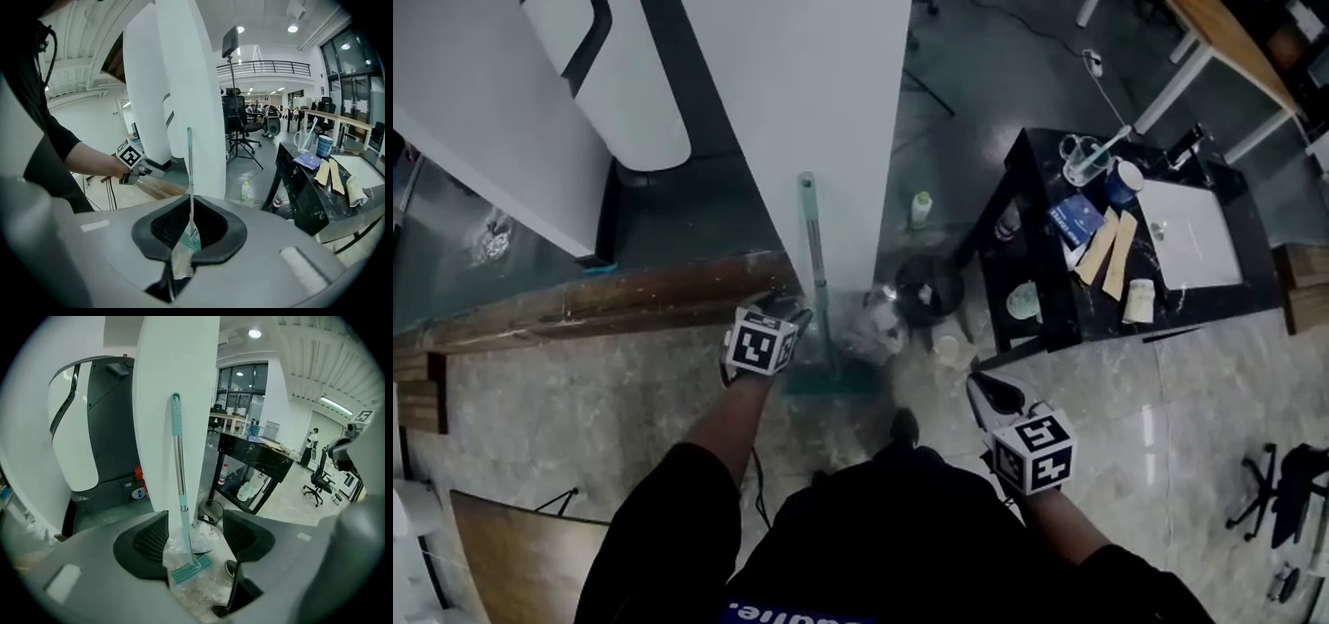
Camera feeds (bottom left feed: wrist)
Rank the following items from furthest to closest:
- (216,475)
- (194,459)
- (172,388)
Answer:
(216,475) → (194,459) → (172,388)

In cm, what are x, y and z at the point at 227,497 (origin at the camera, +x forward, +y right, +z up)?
(79.7, 31.8, -25.4)

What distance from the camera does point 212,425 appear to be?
10.447 ft

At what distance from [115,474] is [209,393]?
678 millimetres

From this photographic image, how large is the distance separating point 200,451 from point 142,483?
56.8cm

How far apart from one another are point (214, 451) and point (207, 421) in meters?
1.741

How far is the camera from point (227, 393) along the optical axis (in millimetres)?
4702

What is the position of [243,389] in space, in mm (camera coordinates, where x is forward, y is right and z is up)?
(3826, 2948, 4668)

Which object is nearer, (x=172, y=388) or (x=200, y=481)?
(x=172, y=388)

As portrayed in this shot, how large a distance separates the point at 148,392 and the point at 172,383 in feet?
0.184

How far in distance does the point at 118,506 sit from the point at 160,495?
640 mm

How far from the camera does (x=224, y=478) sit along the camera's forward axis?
862mm

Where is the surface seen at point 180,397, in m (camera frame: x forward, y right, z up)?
(0.176, -0.029, 0.166)

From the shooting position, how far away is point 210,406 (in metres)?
0.242

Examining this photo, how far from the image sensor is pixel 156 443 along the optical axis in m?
0.206

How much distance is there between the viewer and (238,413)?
4715mm

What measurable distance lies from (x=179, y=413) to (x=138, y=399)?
0.092 meters

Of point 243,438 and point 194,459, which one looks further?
point 243,438

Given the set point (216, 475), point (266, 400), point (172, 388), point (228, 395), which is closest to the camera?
point (172, 388)

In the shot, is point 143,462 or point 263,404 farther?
point 263,404

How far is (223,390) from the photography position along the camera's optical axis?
474.0 cm

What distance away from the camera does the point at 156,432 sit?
0.193 meters

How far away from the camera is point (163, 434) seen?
0.206 metres
